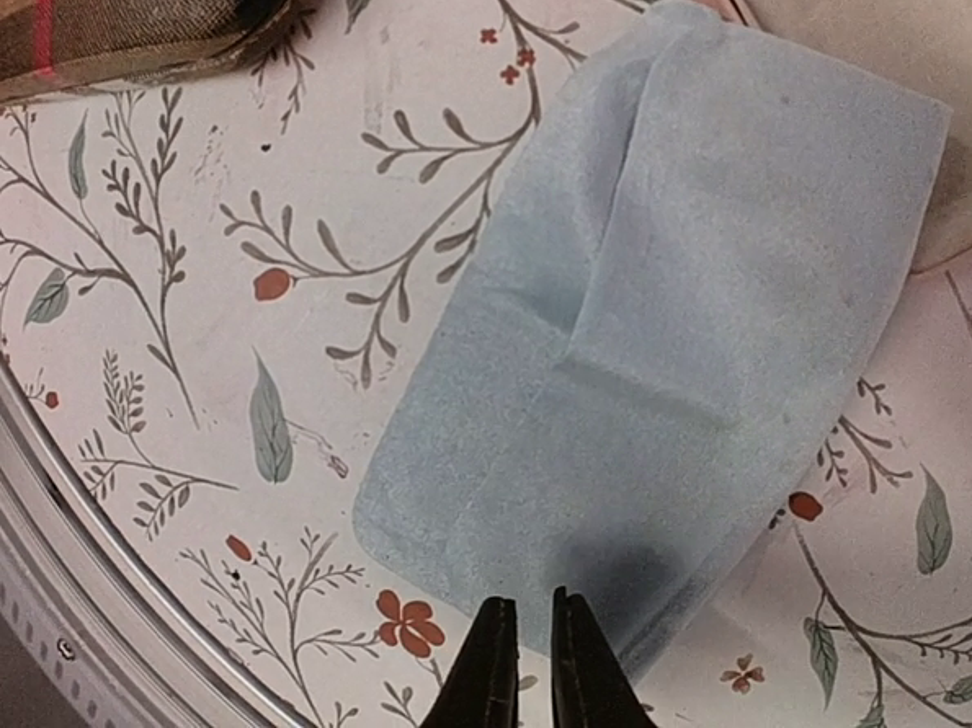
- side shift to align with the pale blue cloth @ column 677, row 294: Right by 2.4 cm
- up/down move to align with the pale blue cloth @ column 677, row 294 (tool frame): Up by 5.4 cm
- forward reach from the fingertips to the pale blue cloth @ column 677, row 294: 2.3 cm
